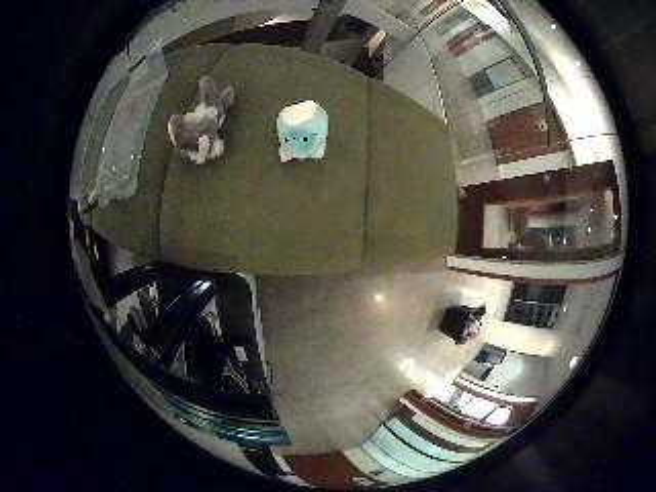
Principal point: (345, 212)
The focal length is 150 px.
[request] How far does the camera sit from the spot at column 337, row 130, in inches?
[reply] Close to 16.5 in.
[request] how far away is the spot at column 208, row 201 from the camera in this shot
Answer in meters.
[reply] 0.263 m.
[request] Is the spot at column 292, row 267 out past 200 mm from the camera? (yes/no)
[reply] Yes
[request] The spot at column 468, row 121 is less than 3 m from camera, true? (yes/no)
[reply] Yes
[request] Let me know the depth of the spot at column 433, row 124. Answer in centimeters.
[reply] Estimated at 67.2 cm.
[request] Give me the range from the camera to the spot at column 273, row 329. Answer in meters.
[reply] I'd estimate 0.652 m.
